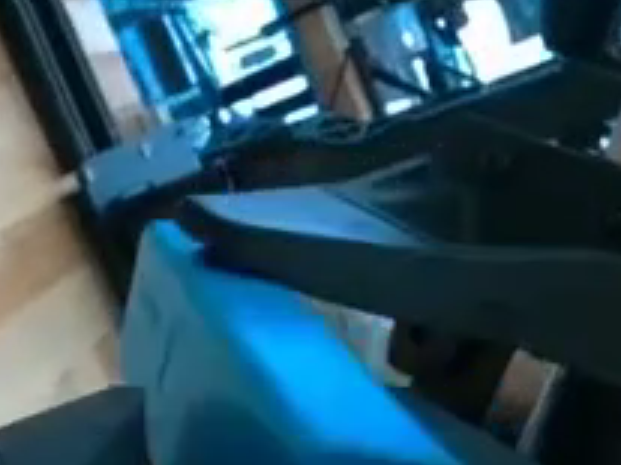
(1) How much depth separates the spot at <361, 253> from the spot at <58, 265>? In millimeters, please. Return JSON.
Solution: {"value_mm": 435}
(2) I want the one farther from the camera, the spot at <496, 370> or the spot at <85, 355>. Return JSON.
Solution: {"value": "spot at <85, 355>"}
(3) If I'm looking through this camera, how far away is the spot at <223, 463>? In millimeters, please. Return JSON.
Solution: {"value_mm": 93}
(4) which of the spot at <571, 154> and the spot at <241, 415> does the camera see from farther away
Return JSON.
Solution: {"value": "spot at <571, 154>"}
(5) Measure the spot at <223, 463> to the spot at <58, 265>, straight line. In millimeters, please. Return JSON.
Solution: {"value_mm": 499}
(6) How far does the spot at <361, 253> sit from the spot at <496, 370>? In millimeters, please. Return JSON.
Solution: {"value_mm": 58}
